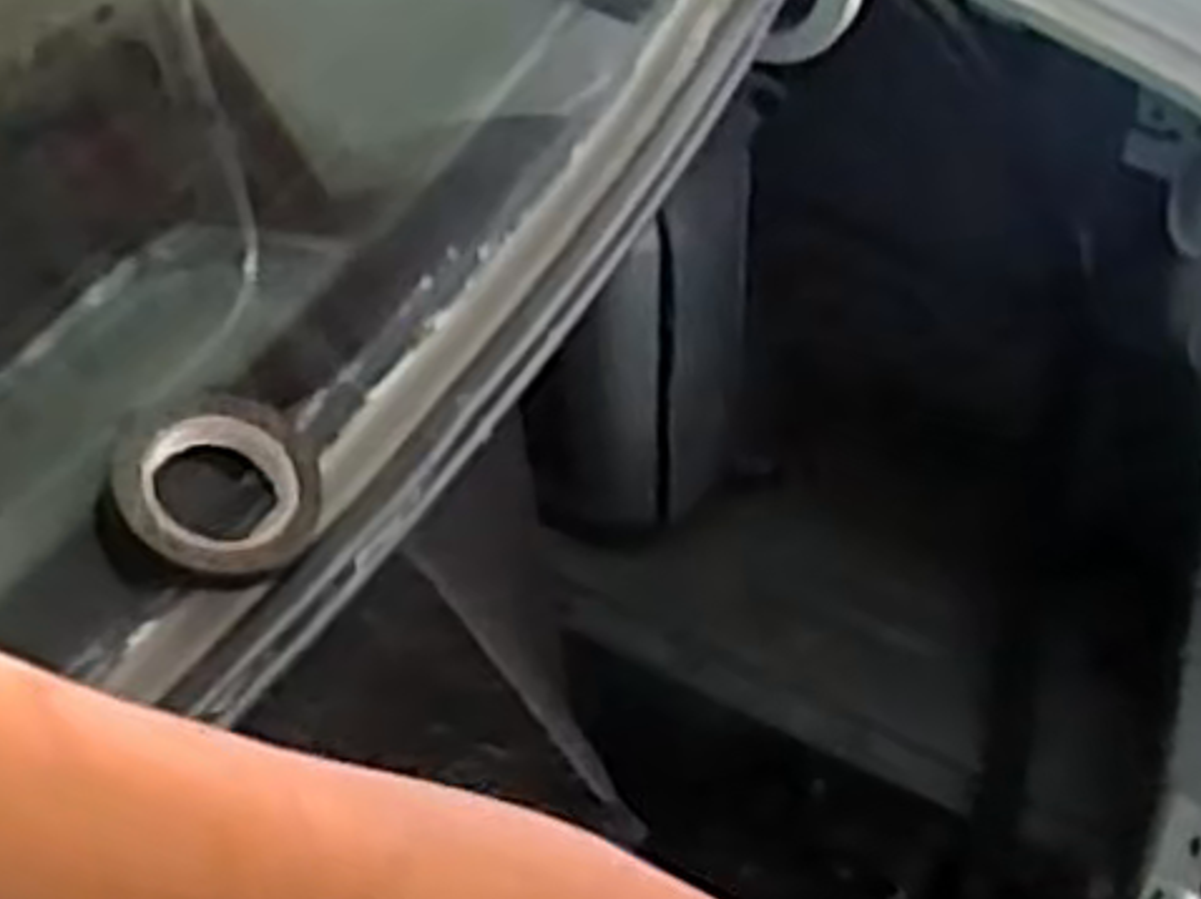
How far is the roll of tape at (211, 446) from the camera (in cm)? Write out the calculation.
Endpoints: (106, 490), (321, 490)
Physical size ~ 7.5 cm
Size in the image = 321 - 106 = 215 px
Focal length ~ 1750 px
Distance = focal length * physical size / size in the image = 1750 * 7.5 / 215 = 61.0 cm
